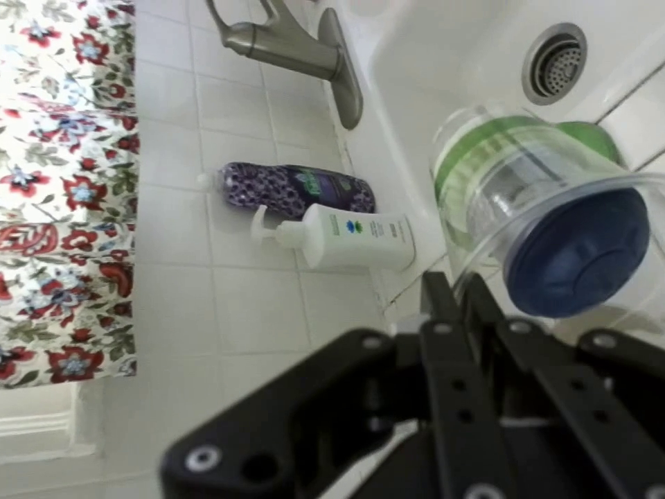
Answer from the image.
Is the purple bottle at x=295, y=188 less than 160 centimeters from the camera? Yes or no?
yes
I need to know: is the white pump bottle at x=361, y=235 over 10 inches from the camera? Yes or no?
yes
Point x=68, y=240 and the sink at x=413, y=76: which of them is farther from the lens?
the sink at x=413, y=76
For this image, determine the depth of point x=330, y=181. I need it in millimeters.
732 millimeters
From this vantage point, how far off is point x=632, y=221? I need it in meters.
0.158 meters
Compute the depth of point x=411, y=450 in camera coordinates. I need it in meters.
0.089 meters
